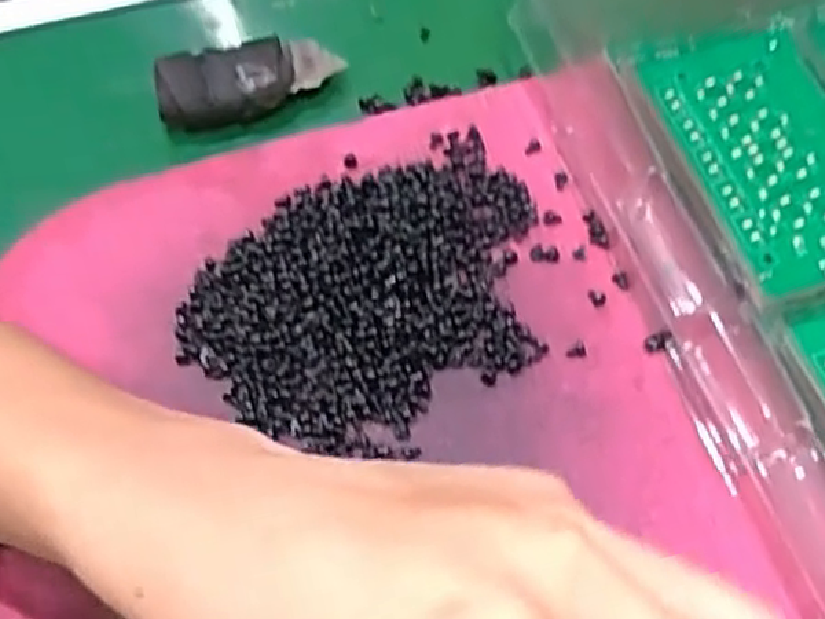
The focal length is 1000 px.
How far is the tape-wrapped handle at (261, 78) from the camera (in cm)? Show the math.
Edges: (157, 98), (345, 65)
True size ≈ 7.6 cm
Size in the image = √((345 - 157)² + (98 - 65)²) = 191 px
Distance = focal length · true size / size in the image = 1000 · 7.6 / 191 = 39.8 cm
